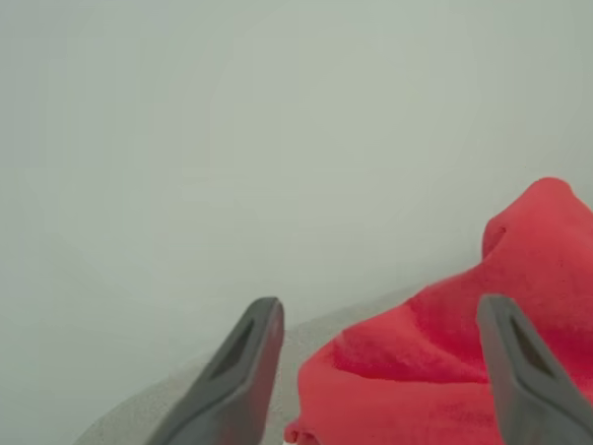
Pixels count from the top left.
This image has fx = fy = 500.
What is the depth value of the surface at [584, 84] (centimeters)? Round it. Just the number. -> 50
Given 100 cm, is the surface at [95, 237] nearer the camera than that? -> Yes
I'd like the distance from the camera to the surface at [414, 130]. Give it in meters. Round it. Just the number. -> 0.46
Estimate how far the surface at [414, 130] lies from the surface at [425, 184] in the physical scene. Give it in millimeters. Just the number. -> 55
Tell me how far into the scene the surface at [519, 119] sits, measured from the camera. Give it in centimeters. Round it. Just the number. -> 49
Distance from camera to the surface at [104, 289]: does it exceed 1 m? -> No
